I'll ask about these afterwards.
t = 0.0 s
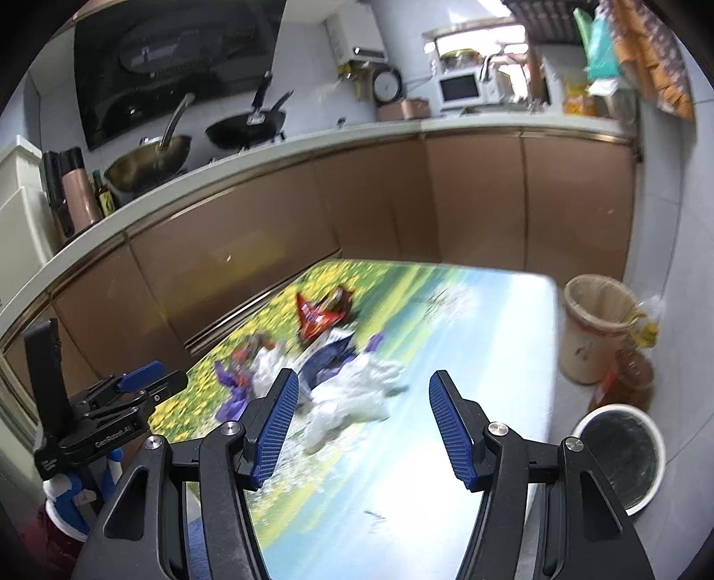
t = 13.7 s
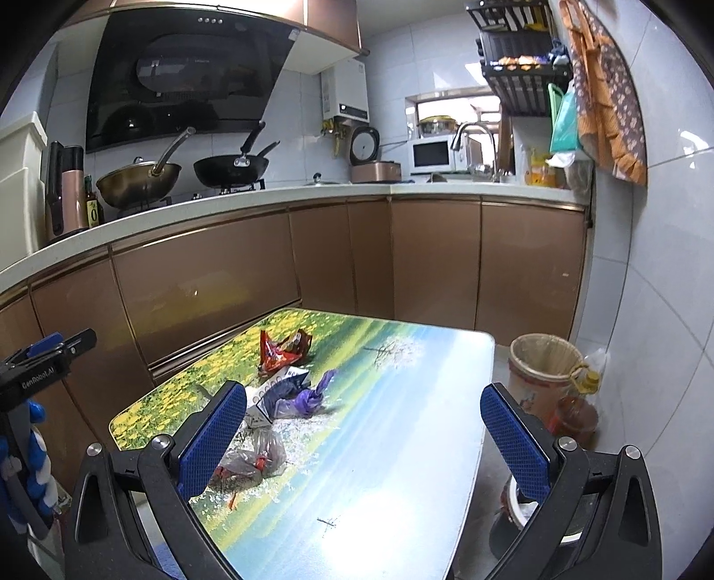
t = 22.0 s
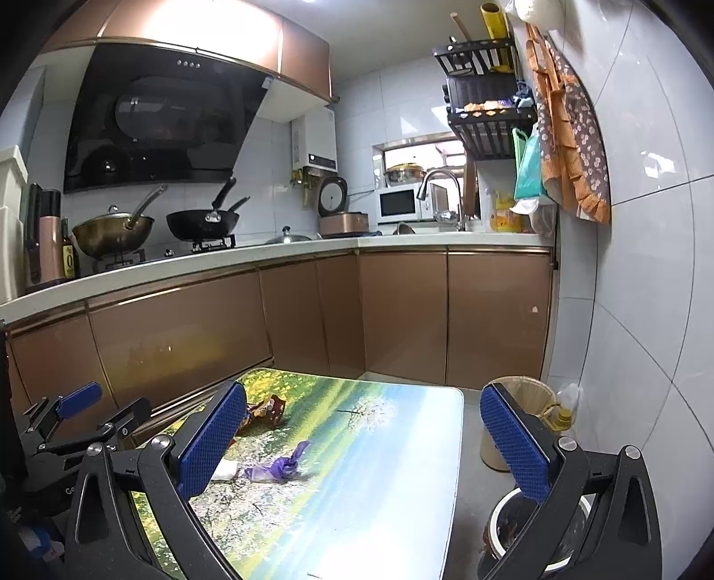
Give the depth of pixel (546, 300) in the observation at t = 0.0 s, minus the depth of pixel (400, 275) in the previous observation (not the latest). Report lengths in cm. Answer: -99 centimetres.
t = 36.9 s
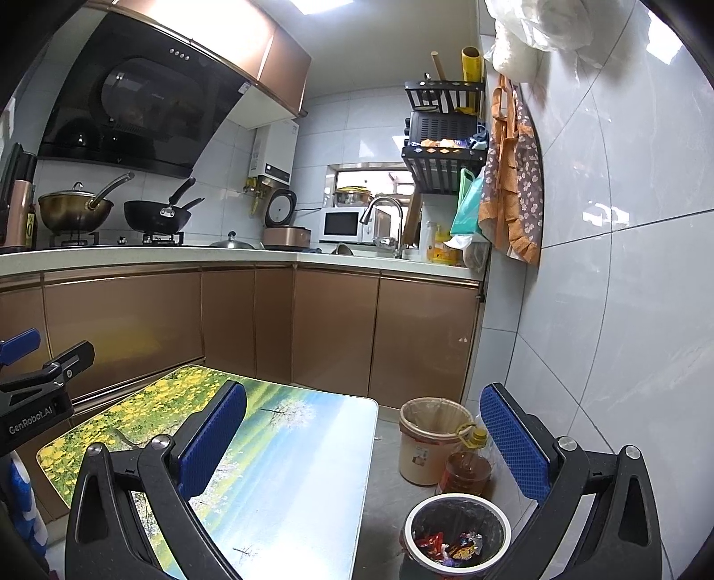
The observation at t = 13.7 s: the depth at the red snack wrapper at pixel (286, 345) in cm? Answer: 50 centimetres.
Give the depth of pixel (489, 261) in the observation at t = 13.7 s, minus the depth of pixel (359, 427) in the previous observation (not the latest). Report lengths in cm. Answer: 58 centimetres.
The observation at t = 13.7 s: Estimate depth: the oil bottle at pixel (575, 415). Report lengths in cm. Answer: 55 centimetres.
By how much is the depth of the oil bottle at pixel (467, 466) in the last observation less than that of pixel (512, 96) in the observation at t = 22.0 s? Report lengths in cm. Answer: 11 centimetres.
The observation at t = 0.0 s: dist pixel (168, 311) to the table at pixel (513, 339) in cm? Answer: 73 centimetres.
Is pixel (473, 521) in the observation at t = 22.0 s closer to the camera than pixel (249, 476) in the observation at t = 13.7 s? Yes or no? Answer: No.
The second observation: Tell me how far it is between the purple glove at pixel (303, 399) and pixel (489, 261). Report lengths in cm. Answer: 98 centimetres.
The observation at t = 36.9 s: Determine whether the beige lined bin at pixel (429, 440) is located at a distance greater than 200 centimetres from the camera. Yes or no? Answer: No.
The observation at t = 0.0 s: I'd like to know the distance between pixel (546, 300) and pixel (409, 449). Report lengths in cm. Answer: 34 centimetres.
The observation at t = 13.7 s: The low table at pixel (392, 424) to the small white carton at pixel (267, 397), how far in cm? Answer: 18 centimetres.
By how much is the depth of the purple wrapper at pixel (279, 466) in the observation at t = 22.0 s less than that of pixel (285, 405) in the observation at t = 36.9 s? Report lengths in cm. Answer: 24 centimetres.
